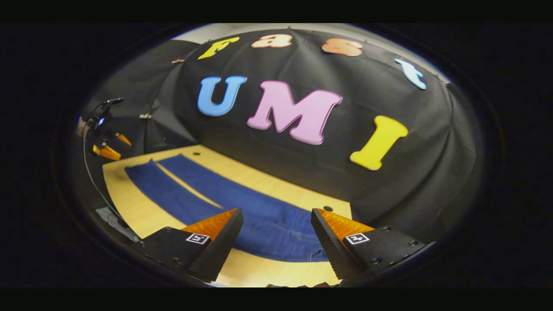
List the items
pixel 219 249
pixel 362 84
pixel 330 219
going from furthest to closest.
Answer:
1. pixel 362 84
2. pixel 330 219
3. pixel 219 249

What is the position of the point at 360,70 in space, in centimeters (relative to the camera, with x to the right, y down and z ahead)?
(33.3, -40.2, 36.6)

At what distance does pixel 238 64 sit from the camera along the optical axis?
0.49 metres

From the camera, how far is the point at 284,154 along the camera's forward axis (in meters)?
0.60

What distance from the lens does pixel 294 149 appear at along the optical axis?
0.57m

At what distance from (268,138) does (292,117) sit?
0.15 metres

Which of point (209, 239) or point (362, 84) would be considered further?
point (362, 84)

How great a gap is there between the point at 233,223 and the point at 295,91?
0.53 m

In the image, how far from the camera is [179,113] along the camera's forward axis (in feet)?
2.14

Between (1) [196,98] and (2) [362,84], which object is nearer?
(2) [362,84]

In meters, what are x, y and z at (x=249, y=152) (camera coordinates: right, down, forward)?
(-0.132, -0.036, 0.654)

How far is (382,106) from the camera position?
1.261 ft

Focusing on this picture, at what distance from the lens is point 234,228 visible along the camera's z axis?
107 millimetres

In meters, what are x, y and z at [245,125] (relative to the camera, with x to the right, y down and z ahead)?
(-0.146, -0.174, 0.595)

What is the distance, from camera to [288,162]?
61.0 centimetres

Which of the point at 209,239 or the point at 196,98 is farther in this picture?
the point at 196,98

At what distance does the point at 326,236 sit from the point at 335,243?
0.02 meters

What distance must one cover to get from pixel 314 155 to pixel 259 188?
27.8 centimetres

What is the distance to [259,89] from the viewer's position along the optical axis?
0.51m

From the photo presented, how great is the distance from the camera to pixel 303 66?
1.414 ft

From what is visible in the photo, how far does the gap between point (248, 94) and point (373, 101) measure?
1.710 feet

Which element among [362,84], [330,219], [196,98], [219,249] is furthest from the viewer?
[196,98]

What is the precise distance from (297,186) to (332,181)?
17.7 centimetres
